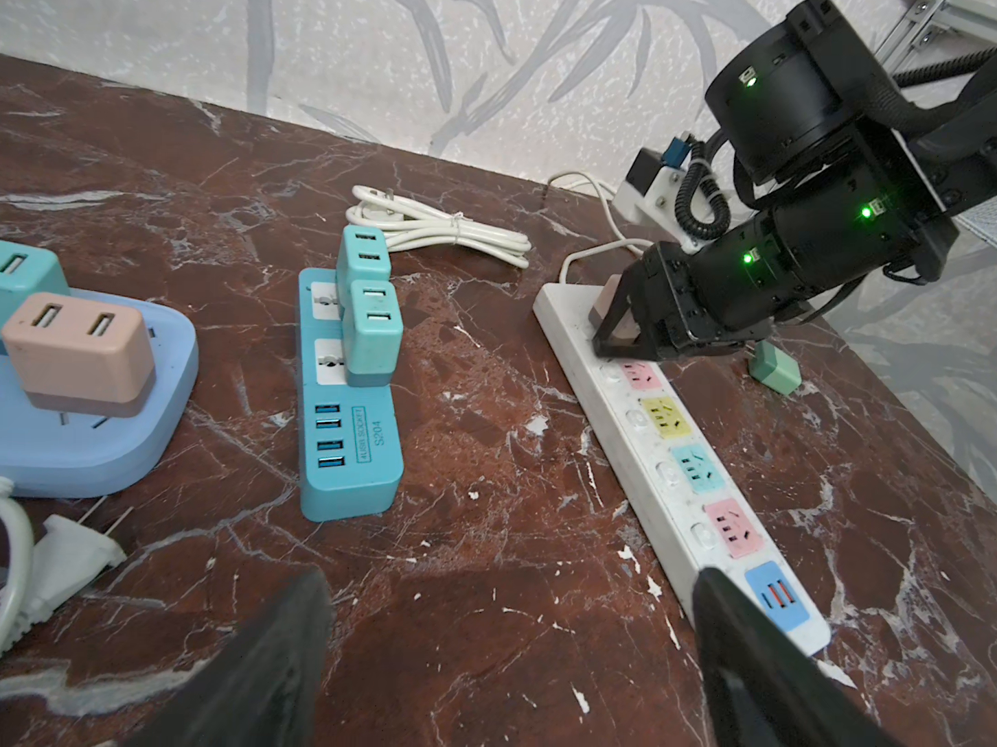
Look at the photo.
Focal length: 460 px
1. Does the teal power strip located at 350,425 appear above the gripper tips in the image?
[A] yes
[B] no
A
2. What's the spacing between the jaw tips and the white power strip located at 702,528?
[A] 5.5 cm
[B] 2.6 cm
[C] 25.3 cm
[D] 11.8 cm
C
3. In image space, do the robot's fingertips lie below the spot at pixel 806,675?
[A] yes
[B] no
B
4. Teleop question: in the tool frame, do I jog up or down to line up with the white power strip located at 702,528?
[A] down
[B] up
A
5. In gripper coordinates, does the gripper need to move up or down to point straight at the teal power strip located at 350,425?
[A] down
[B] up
A
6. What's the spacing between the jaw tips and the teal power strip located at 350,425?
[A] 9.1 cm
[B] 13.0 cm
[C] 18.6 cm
C
